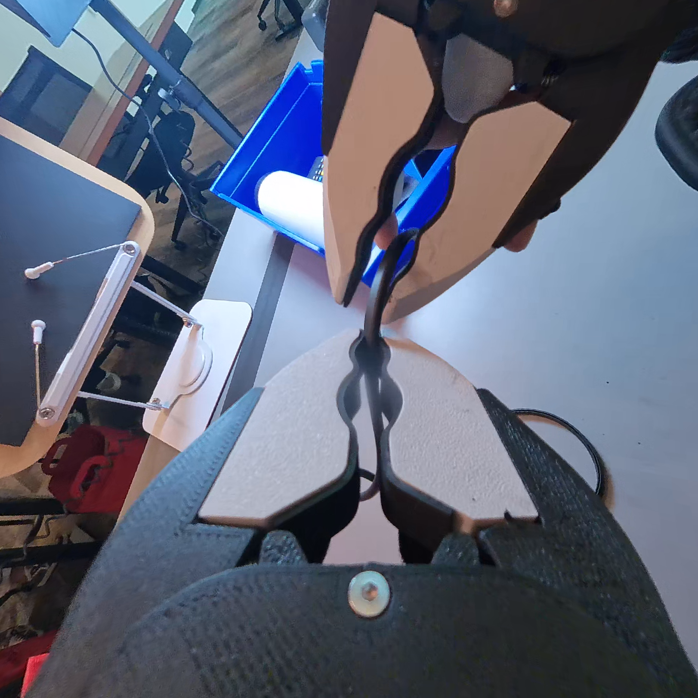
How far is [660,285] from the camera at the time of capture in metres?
0.242

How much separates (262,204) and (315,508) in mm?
484

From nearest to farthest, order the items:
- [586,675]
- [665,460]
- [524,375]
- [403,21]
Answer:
[586,675]
[403,21]
[665,460]
[524,375]

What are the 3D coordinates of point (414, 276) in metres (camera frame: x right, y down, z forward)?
(0.026, -0.028, 0.132)

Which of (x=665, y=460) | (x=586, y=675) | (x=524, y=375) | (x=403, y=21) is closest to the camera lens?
(x=586, y=675)

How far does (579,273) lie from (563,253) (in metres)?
0.025

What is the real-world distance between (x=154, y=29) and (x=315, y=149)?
1.745 metres

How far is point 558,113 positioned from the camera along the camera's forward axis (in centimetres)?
10.1

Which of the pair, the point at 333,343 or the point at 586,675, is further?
the point at 333,343

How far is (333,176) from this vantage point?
12.5 cm

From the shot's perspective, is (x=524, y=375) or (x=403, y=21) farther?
(x=524, y=375)

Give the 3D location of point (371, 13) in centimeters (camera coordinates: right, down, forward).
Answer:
(0.7, -9.8, 10.4)

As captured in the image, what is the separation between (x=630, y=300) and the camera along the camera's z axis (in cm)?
25.0

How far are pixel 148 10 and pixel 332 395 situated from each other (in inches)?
250.11

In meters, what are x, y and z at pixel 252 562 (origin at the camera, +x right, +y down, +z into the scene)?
(-0.016, 0.037, 0.060)

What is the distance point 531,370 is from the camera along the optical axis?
10.76 inches

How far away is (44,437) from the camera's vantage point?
0.379 meters

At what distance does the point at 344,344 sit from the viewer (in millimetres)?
116

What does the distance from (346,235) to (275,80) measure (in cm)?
324.2

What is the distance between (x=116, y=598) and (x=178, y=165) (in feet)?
8.082

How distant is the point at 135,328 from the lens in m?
1.315

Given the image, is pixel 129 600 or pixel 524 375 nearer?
pixel 129 600

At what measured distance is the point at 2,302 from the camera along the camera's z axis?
14.53 inches
